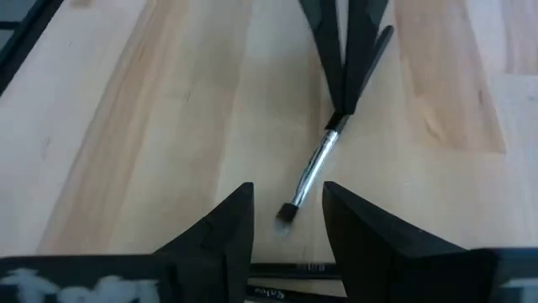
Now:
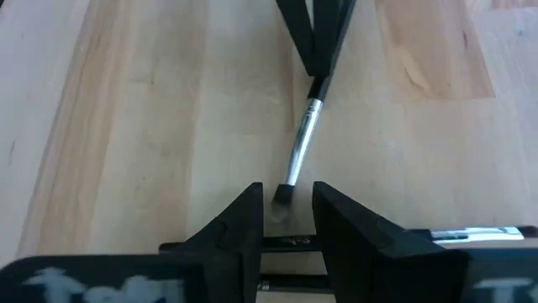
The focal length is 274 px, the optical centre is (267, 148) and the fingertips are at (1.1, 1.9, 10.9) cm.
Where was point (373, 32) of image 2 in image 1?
[397, 81]
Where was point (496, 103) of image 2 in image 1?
[506, 159]
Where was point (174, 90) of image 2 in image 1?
[207, 109]
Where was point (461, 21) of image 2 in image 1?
[478, 81]
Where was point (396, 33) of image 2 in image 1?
[418, 85]
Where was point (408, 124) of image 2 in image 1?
[423, 167]
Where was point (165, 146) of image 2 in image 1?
[194, 160]
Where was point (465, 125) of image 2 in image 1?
[476, 176]
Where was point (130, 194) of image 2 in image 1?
[156, 201]
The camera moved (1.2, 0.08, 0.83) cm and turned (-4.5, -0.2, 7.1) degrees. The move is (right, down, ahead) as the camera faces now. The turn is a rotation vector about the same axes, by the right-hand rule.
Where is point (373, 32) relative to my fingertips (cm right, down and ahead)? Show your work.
Match in image 1: (397, 81)
Lens distortion: small
Corrected for the turn = (397, 81) rotated by (4.5, 0.2, -7.1) degrees = (391, 41)
Disparity in x = 391 − 373 = 18 px
Pixels from centre = 391 − 267 = 124 px
Depth = (focal length × move right − pixels from centre × move ahead) ÷ disparity = (274 × 1.2 − 124 × 0.83) ÷ 18 = (328.8 − 102.92) ÷ 18 = 225.88 ÷ 18 = 12.5 cm
Right of the camera = (x − centre x) × depth ÷ focal length = (373 − 267) × 12.5 ÷ 274 = 4.8 cm
Down from the camera = (y − centre y) × depth ÷ focal length = (32 − 148) × 12.5 ÷ 274 = -5.3 cm
Offset = (right, down, depth) − fingertips = (4.8, -5.3, 12.5) − (1.1, 1.9, 10.9) = (3.7, -7.2, 1.6) cm
Is that point where the fingertips would close? no
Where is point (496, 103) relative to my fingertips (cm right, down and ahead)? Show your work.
Match in image 1: (506, 159)
Lens distortion: small
Corrected for the turn = (506, 159) rotated by (4.5, 0.2, -7.1) degrees = (507, 108)
Disparity in x = 507 − 496 = 11 px
Pixels from centre = 507 − 267 = 240 px
Depth = (focal length × move right − pixels from centre × move ahead) ÷ disparity = (274 × 1.2 − 240 × 0.83) ÷ 11 = (328.8 − 199.2) ÷ 11 = 129.6 ÷ 11 = 11.8 cm
Right of the camera ≈ 10.0 cm
Down from the camera ≈ -2.0 cm
Offset = (right, down, depth) − fingertips = (10.0, -2.0, 11.8) − (1.1, 1.9, 10.9) = (8.9, -3.9, 0.9) cm
Is that point where the fingertips would close? no
